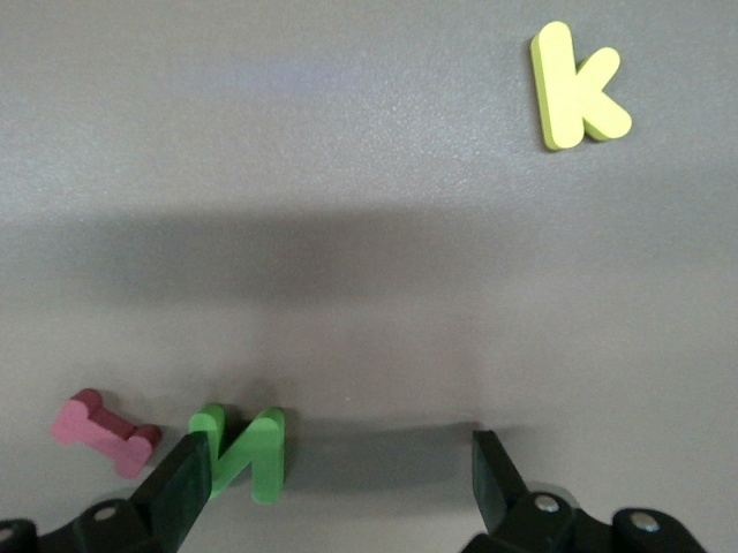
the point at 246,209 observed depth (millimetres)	136
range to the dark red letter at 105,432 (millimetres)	144
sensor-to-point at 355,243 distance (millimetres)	138
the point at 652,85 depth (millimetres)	128
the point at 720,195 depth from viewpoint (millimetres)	133
